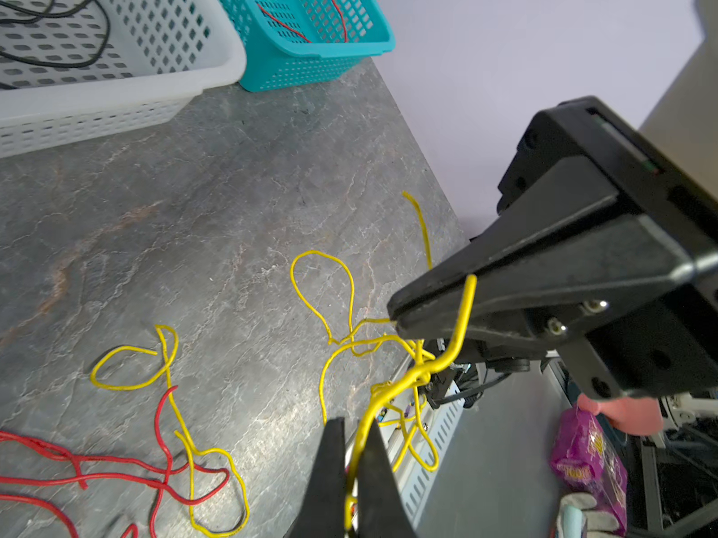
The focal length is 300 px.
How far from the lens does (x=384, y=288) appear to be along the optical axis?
0.443 metres

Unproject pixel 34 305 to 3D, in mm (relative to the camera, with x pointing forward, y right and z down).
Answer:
(203, -229, 24)

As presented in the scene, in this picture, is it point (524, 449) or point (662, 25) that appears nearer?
point (662, 25)

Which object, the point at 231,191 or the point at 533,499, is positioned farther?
the point at 533,499

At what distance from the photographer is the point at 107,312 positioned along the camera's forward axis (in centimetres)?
22.8

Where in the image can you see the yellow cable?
(403, 381)

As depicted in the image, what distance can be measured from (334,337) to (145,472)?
203mm

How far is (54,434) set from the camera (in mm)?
194

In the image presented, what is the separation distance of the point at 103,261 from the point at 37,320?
5.5 cm

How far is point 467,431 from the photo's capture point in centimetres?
47.4

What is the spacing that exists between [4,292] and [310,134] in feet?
1.154

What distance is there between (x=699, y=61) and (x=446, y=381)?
42.1cm

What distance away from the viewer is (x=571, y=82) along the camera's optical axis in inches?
20.59

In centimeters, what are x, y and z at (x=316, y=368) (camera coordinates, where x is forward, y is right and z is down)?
(33.6, -4.7, 10.3)

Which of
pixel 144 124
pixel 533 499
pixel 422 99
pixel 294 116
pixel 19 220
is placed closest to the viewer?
pixel 19 220

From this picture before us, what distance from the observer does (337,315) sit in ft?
1.226

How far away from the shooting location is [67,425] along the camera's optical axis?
199 millimetres

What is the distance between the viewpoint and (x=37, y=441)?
0.187 meters
